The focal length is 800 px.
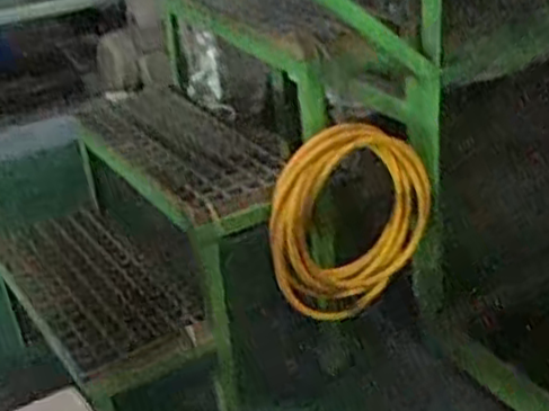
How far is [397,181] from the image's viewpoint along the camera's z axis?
5.404ft

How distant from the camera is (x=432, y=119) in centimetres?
175.3

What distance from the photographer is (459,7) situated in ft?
5.65

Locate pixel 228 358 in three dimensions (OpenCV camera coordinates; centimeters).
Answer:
(-9.5, 31.9, 166.7)

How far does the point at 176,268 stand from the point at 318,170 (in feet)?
1.10

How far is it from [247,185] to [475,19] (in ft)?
2.22

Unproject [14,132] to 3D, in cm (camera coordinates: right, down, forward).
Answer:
(-87.6, -24.6, 280.8)

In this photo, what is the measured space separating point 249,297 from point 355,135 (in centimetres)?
39.7

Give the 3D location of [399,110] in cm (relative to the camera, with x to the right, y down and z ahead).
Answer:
(27.0, -20.4, 171.5)

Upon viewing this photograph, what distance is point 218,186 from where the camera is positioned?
1.47 m

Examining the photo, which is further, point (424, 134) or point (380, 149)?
point (424, 134)

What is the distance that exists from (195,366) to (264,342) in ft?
0.53

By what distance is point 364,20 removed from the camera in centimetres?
160.5

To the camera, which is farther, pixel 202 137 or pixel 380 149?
pixel 202 137

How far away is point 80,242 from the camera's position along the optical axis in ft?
5.61

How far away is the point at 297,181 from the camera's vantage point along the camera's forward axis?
1.50m

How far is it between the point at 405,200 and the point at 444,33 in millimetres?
375

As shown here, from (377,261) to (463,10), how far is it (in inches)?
23.18

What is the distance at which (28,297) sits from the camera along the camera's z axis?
1.76 metres

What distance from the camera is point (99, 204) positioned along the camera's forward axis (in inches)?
65.05
